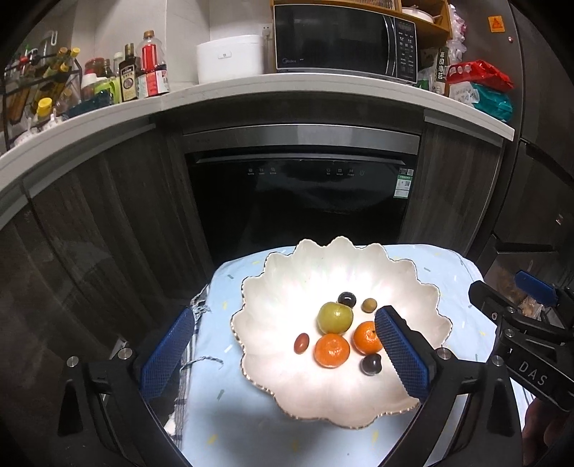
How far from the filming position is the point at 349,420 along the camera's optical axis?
15.5 centimetres

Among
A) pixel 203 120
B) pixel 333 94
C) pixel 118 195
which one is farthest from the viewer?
pixel 203 120

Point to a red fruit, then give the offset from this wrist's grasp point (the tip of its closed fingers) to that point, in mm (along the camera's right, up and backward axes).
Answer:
[301, 342], offset (24, -92, -135)

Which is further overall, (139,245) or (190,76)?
(190,76)

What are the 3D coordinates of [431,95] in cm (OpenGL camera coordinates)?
(32.1, 32.5, -31.1)

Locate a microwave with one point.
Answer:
(344, 40)

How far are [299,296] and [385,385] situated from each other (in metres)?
0.18

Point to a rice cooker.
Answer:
(230, 58)

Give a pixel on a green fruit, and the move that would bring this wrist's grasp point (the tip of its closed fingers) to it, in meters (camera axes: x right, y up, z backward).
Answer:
[334,317], offset (0.065, -0.057, -0.133)

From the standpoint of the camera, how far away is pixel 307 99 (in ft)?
1.28

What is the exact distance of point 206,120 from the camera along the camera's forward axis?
0.43 metres

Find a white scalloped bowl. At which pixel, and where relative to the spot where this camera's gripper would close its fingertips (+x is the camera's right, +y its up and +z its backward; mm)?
[359, 266], offset (125, -1, -218)

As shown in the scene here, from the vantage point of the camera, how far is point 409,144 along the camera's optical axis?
1.385 feet

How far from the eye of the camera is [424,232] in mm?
575

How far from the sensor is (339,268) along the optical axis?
35.4 centimetres

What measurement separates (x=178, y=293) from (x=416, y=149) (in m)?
0.74

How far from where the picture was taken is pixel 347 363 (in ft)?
0.82

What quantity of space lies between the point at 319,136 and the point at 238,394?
500 millimetres

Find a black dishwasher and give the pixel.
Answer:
(301, 194)

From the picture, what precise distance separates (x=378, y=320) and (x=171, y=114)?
0.57 metres

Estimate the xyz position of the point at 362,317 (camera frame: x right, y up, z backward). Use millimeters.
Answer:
(119, -109, -305)

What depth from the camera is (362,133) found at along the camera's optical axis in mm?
425

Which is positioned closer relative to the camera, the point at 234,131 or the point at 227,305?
the point at 227,305
